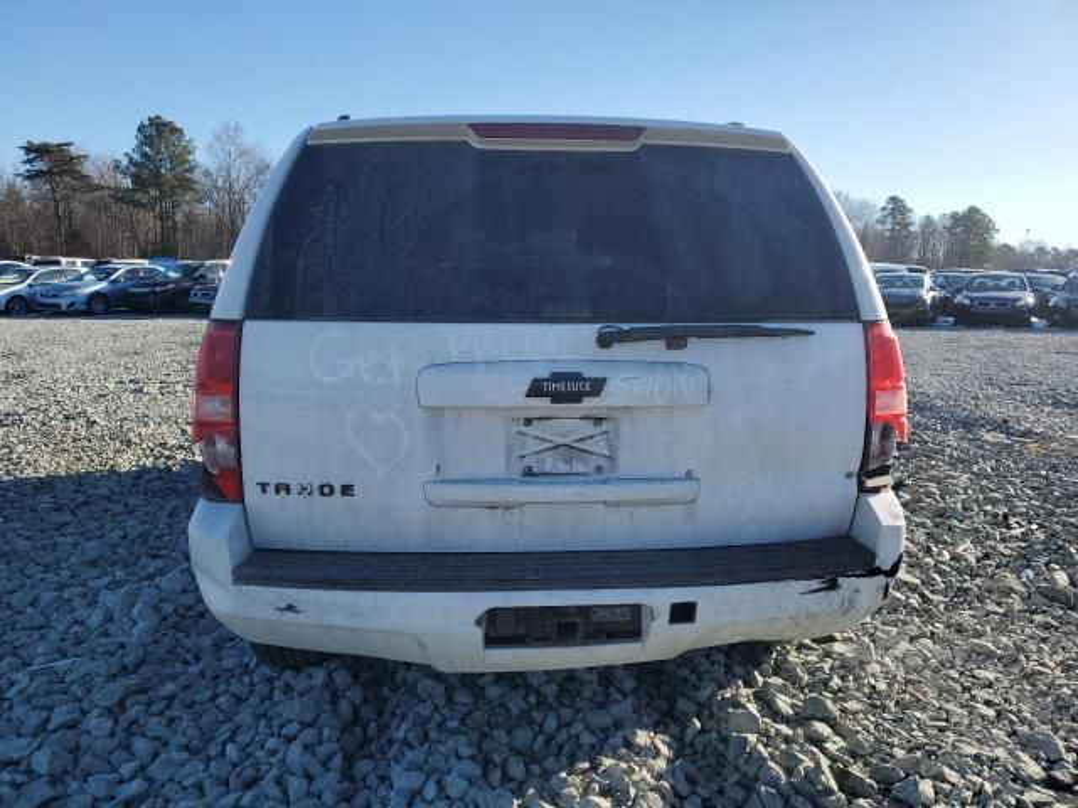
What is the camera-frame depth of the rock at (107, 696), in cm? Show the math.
Edges: (94, 706), (127, 684)
Actual size parallel to the image plane ≈ 14.3 cm
Apparent size = sqrt((127 - 94)^2 + (706 - 684)^2) = 40 px
Focal length ≈ 760 px
Distance = focal length * actual size / apparent size = 760 * 14.3 / 40 = 271.7 cm
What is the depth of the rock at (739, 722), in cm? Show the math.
Edges: (721, 720), (761, 721)
Actual size parallel to the image plane ≈ 14.0 cm
Apparent size = sqrt((761 - 721)^2 + (721 - 720)^2) = 40 px
Distance = focal length * actual size / apparent size = 760 * 14.0 / 40 = 266.0 cm
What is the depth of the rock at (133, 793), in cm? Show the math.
Edges: (141, 779), (119, 807)
Actual size parallel to the image plane ≈ 11.2 cm
Apparent size = sqrt((141 - 119)^2 + (807 - 779)^2) = 36 px
Distance = focal length * actual size / apparent size = 760 * 11.2 / 36 = 236.4 cm
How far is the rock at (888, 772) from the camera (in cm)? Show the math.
Edges: (869, 774), (906, 774)
Actual size parallel to the image plane ≈ 11.8 cm
Apparent size = 906 - 869 = 37 px
Distance = focal length * actual size / apparent size = 760 * 11.8 / 37 = 242.4 cm
